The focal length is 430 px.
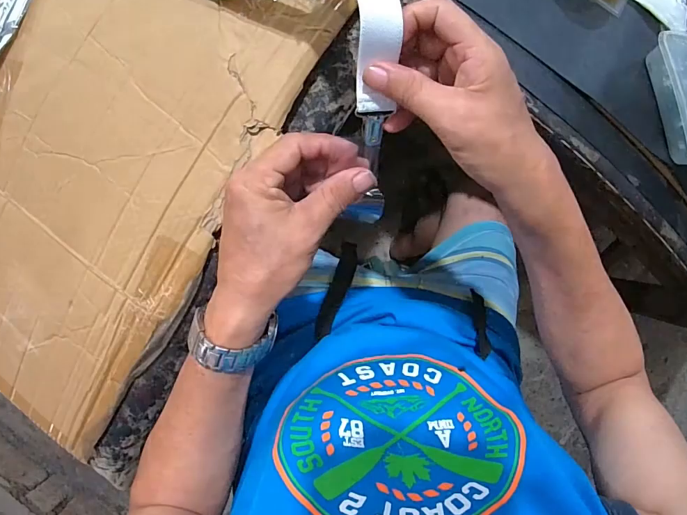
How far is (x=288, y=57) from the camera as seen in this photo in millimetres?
337

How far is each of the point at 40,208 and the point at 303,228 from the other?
0.28 m

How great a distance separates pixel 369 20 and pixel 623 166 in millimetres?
351

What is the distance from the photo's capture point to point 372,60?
23.8cm

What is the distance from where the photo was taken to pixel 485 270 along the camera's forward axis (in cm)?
57.1

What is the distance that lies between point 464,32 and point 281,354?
0.39m

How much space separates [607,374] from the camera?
0.30 m

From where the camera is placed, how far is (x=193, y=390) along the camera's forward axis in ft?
0.93

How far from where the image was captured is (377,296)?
0.51 metres

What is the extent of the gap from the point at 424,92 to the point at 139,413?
38.7 cm

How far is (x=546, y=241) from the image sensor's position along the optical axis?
0.26 m

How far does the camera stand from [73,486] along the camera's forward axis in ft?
3.81

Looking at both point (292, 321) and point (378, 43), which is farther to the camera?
point (292, 321)

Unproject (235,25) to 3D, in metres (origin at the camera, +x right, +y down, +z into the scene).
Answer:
(-0.092, -0.209, 0.332)

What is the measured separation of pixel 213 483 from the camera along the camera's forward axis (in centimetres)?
30.4

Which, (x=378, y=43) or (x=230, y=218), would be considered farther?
(x=230, y=218)

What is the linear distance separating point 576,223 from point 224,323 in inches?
9.31

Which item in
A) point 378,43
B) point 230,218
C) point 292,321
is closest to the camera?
point 378,43

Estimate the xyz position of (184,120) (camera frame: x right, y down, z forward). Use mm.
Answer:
(-137, -122, 342)

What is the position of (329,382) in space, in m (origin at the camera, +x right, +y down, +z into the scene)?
(-0.012, 0.104, 0.349)

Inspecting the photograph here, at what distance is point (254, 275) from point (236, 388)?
0.305 feet

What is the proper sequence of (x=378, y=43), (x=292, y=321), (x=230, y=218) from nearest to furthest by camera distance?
(x=378, y=43)
(x=230, y=218)
(x=292, y=321)
